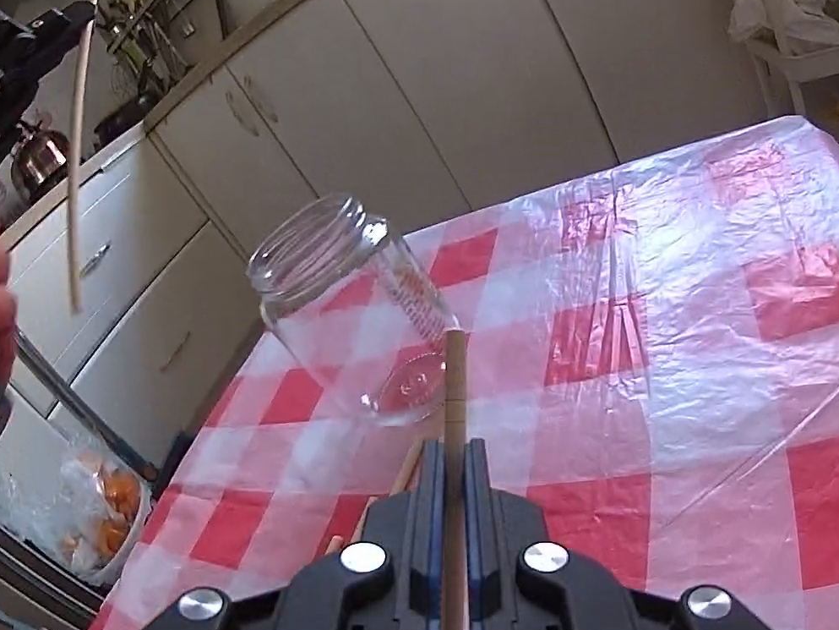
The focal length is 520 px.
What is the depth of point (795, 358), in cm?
18.7
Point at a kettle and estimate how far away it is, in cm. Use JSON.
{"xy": [40, 158], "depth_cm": 112.8}
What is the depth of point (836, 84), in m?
0.625
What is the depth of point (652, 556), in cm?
16.5
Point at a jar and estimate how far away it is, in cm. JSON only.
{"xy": [345, 295], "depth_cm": 24.7}
